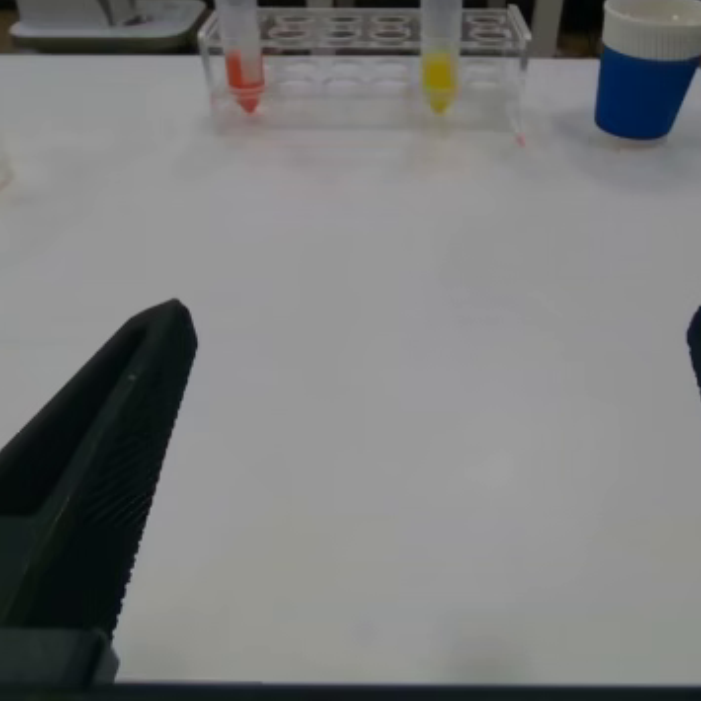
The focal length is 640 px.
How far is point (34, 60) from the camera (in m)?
0.618
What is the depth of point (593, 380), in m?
0.311
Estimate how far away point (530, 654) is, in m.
0.218
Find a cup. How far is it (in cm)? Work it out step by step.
Pixel: (660, 26)
Edge pixels: (601, 62), (696, 70)
Size in the image = √((696 - 601)² + (70 - 62)²) = 95 px
Real size ≈ 6.4 cm
Distance = focal length · real size / size in the image = 640 · 6.4 / 95 = 43.1 cm
